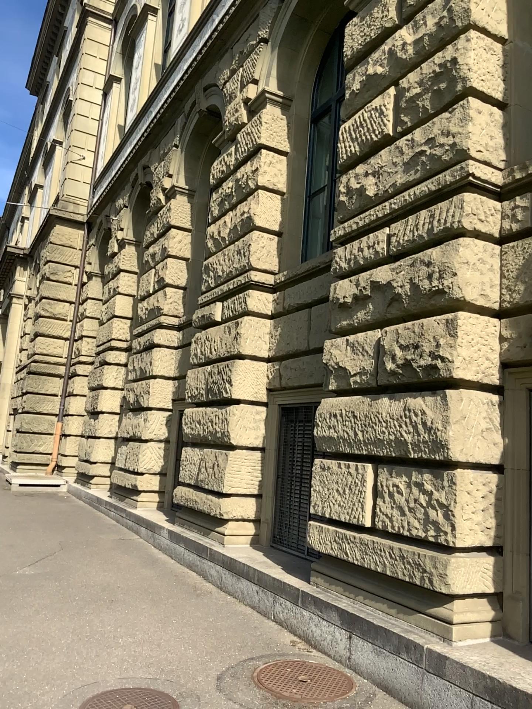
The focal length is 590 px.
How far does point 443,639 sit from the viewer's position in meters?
3.46

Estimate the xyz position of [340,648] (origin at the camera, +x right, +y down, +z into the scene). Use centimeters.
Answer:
(53, 211, 414)

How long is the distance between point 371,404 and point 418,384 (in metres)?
0.43

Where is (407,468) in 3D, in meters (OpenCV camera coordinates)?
(0.96, 0.82, 3.98)

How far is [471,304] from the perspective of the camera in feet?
12.8

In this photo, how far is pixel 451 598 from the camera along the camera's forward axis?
357 centimetres

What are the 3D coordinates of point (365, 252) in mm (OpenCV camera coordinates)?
(819, -771, 4801)

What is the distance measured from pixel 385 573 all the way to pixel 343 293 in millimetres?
2188

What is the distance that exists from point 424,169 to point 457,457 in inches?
83.5

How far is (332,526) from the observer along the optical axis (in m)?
4.55

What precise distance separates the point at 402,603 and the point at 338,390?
1.65 m

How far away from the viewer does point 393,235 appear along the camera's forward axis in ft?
14.9

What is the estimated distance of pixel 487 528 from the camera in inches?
144

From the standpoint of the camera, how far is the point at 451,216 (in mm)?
4062

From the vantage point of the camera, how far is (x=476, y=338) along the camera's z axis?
12.6 ft

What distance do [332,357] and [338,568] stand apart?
5.35ft

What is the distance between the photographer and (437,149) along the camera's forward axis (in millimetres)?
4297
